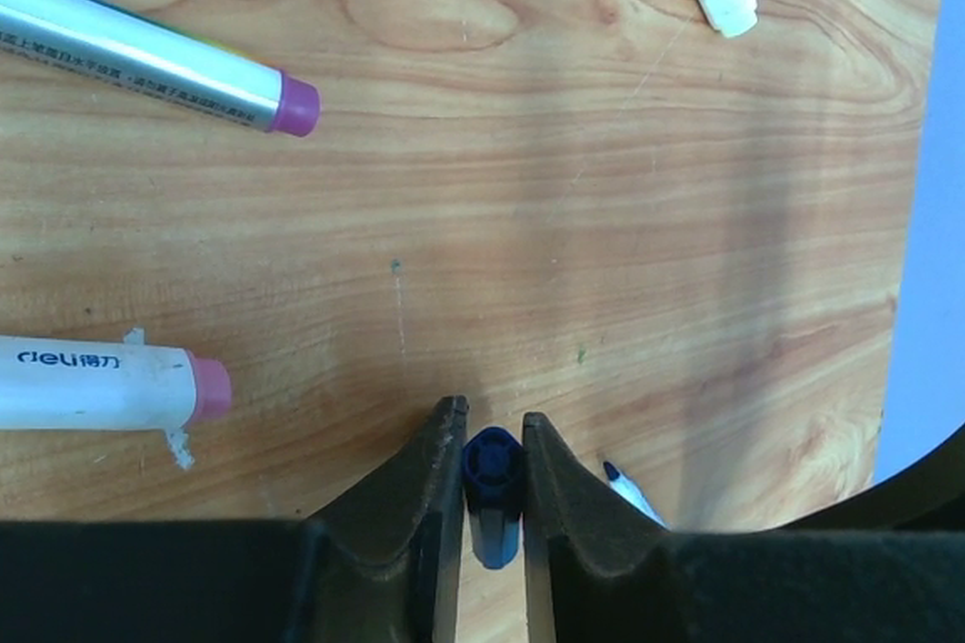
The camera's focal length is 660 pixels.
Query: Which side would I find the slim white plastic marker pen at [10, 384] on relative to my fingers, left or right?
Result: left
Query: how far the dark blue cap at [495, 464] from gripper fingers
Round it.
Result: 3 centimeters
